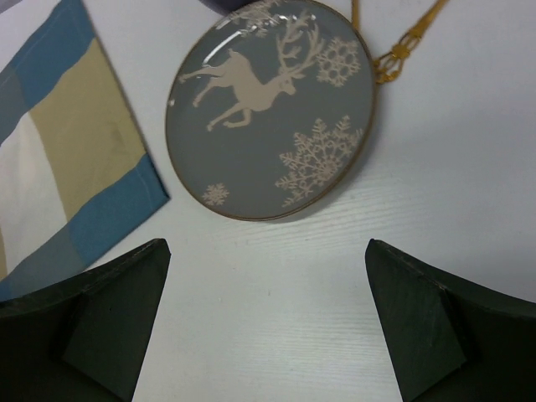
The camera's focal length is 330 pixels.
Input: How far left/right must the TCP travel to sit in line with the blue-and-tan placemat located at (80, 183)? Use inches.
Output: left by 9.2
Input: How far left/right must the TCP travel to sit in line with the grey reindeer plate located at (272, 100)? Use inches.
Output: right by 0.2
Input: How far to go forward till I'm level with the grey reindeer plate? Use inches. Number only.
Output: 7.7
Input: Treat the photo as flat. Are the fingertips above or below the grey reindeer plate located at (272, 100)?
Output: below
